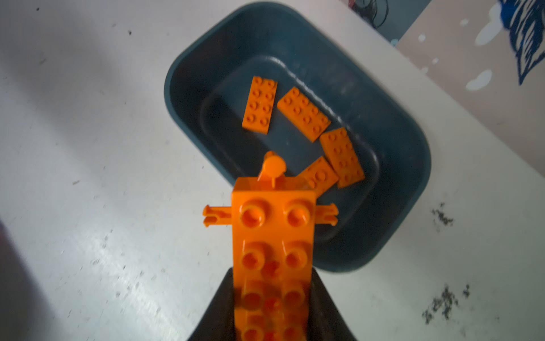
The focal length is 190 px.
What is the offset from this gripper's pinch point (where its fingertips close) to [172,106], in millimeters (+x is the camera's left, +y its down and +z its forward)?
(88, -101, 77)

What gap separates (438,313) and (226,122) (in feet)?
1.04

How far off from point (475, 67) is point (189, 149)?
375 millimetres

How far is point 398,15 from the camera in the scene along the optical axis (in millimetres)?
266

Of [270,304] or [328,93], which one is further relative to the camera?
[328,93]

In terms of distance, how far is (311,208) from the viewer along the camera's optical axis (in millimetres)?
72

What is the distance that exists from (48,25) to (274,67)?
0.30 metres

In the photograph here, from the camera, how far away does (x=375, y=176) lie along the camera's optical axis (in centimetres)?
23.2

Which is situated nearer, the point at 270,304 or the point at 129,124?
the point at 270,304

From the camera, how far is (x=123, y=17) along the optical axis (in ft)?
0.85

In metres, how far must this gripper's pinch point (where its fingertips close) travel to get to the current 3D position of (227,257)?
0.13

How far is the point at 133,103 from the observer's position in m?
0.24

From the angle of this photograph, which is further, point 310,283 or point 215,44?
point 215,44

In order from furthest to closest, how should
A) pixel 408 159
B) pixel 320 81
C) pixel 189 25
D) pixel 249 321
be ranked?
pixel 189 25 > pixel 320 81 > pixel 408 159 > pixel 249 321

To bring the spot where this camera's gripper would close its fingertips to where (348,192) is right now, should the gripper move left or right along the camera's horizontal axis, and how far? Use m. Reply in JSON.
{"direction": "right", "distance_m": 0.093}

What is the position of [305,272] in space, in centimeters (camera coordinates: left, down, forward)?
(-1.3, 3.9, 7.5)

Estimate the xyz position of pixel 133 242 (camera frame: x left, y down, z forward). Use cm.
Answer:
(15.1, 7.7, 20.9)

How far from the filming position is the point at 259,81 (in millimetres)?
237

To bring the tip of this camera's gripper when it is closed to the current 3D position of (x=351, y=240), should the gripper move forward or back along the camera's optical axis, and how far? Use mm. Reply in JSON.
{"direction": "forward", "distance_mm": 92}

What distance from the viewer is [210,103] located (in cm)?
23.7

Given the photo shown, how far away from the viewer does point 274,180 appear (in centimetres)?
7.3

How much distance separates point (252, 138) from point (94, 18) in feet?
0.88

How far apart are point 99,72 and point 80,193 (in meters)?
0.14

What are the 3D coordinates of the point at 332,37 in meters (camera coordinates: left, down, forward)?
(-0.087, -0.175, 0.276)

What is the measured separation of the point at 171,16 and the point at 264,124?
7.97 inches

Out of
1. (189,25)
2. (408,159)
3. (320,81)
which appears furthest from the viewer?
(189,25)

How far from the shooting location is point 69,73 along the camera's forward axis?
24.1 centimetres
